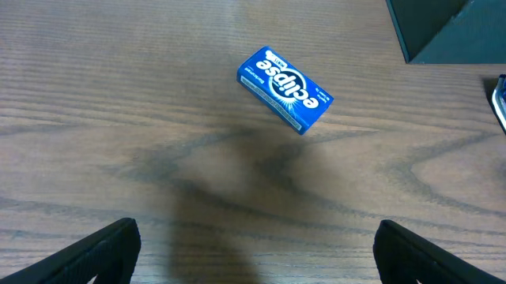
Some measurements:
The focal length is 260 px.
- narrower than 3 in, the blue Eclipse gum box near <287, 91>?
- yes
